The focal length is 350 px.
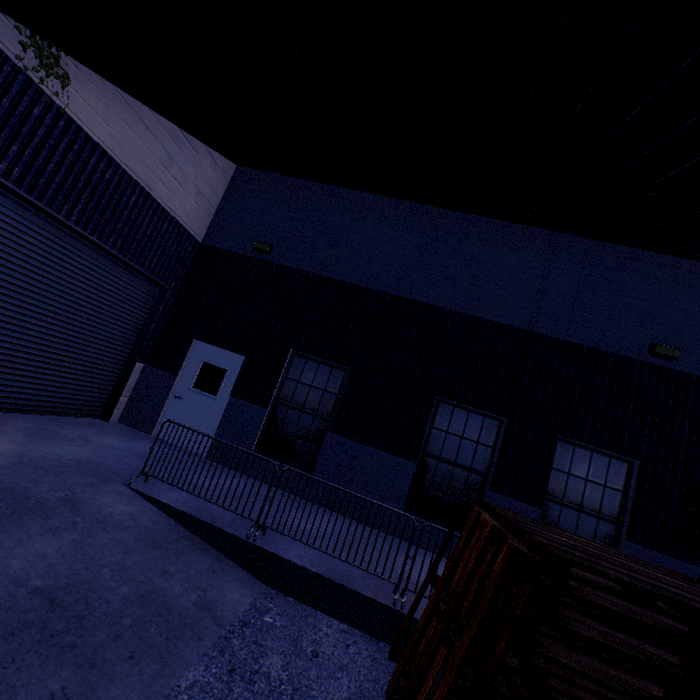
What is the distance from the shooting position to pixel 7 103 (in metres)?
4.94

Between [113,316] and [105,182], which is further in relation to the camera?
[113,316]

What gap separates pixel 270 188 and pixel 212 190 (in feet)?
4.96

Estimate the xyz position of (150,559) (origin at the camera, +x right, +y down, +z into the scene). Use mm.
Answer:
(-2175, 2283, 3814)

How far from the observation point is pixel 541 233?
8.16 m

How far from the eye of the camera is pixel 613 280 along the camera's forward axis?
25.2ft

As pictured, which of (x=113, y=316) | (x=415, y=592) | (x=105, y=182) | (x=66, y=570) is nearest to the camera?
(x=66, y=570)

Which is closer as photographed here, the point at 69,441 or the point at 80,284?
the point at 69,441

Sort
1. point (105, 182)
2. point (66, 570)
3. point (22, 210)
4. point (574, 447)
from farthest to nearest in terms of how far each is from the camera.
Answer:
1. point (574, 447)
2. point (105, 182)
3. point (22, 210)
4. point (66, 570)

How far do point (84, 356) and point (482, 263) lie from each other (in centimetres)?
901

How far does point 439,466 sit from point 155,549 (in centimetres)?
533

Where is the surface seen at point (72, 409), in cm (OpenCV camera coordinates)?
(-594, 128, 750)

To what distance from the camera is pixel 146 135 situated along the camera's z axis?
7.05 metres

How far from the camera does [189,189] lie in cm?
853

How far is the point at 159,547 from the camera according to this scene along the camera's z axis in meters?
4.08

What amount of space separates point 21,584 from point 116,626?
0.81 m

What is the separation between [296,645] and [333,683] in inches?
19.8

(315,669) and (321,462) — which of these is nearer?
(315,669)

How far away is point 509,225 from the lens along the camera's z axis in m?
8.31

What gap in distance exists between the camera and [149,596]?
332cm

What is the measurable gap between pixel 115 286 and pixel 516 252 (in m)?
9.03

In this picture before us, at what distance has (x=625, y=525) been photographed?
6.62 meters

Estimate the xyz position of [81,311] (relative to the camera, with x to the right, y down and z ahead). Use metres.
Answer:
(-5.40, -0.78, 7.04)
